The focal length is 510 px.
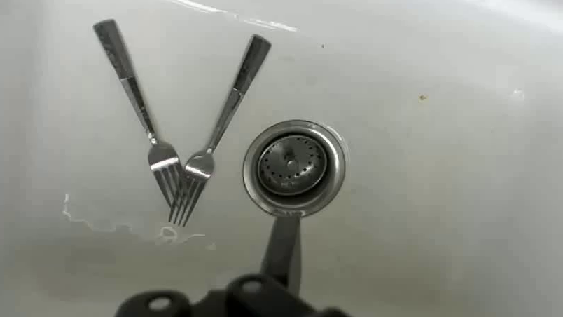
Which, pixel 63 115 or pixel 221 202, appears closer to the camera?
pixel 63 115

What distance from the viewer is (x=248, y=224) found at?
0.577 metres

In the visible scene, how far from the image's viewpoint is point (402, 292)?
0.632m

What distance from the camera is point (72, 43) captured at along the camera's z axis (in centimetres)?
48.8

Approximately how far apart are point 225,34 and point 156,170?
5.96 inches

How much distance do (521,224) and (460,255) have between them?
0.278 ft

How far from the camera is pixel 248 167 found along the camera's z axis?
56.5cm

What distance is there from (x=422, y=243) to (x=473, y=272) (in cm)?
8.3

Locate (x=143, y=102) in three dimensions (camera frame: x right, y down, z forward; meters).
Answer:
(-0.130, -0.053, 0.513)

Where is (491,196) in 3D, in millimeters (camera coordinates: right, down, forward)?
(257, 47, 603)

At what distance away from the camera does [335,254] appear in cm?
60.6

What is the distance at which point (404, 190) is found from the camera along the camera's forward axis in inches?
23.53

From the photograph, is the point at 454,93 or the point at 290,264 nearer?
the point at 290,264

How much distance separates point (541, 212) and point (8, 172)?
1.864 feet

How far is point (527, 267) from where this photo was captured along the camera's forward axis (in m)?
0.609

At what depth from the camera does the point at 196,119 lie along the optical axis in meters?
0.531

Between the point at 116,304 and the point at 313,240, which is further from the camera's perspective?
the point at 313,240

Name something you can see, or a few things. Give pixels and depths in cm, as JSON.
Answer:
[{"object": "sink", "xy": [494, 164], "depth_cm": 59.1}]
